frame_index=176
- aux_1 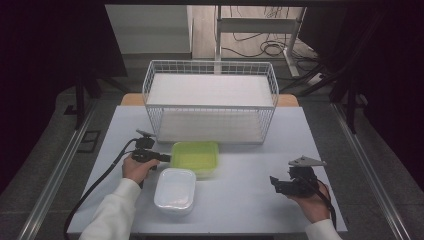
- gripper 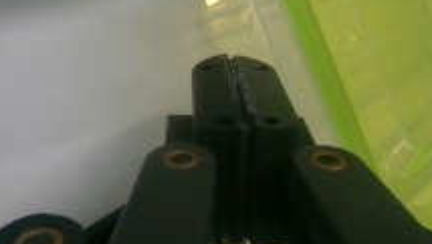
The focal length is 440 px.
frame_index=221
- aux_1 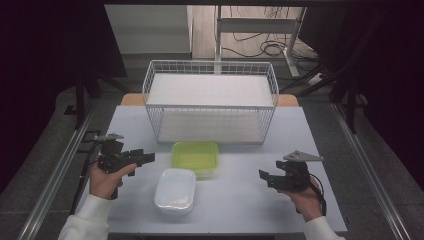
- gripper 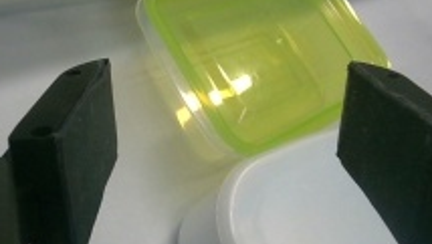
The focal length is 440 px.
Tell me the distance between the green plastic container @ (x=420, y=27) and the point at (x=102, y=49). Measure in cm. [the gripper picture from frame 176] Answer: 14.9
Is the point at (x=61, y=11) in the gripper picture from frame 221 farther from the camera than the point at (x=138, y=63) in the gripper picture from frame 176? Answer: yes
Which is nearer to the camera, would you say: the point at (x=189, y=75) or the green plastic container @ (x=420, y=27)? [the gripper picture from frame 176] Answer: point at (x=189, y=75)
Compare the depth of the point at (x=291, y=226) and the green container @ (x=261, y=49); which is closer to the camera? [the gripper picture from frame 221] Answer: point at (x=291, y=226)
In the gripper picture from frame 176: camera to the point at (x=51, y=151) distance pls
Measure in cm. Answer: 10.9
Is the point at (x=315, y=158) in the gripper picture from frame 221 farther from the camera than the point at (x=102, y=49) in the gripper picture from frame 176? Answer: yes
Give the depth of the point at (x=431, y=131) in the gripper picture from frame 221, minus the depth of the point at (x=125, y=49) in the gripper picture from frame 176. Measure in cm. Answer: -4.3
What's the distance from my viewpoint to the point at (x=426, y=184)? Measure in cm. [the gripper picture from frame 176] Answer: 18.7
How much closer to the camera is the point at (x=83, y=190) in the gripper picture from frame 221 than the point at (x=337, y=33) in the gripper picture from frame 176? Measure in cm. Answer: 8.6
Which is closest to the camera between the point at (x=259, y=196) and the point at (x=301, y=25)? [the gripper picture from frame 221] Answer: point at (x=259, y=196)
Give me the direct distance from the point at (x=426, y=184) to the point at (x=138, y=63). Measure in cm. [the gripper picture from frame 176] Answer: 13.3
